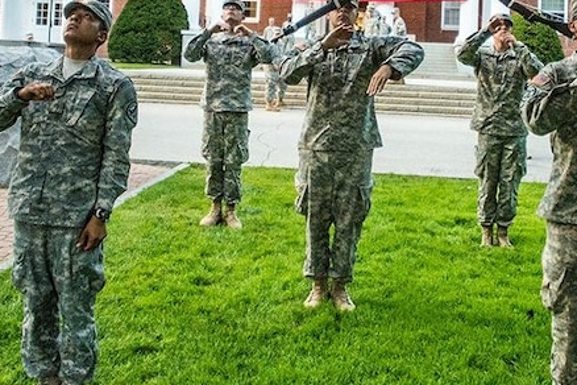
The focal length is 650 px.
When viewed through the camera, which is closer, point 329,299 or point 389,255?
point 329,299

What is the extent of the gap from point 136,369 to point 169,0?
2357cm

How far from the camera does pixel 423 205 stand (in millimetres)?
7762

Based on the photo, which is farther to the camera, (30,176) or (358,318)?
(358,318)

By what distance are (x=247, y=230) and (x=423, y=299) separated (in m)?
2.27

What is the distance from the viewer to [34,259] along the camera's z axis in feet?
10.5

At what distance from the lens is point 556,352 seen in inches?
121

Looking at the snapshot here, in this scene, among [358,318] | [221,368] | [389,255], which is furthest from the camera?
[389,255]

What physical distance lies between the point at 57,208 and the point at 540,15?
2.84 metres

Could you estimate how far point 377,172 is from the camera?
32.0ft

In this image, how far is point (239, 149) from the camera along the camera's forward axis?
6.72m

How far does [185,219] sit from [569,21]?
4.66m

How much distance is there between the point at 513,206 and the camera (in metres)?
6.11

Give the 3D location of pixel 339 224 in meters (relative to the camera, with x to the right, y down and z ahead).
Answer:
(0.37, 0.23, 4.67)

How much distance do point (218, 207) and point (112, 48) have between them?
66.2 ft

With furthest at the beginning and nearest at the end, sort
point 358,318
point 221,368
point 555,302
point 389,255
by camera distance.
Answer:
point 389,255 → point 358,318 → point 221,368 → point 555,302

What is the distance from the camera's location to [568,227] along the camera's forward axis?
3001 millimetres

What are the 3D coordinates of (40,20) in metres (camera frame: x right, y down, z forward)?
(-12.89, -8.95, 33.66)

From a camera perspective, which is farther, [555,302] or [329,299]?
[329,299]

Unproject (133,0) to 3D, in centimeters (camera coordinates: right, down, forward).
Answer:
(-610, -757, 2535)

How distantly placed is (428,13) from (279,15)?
7097mm

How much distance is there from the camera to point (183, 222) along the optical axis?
6.74m

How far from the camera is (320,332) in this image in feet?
14.1
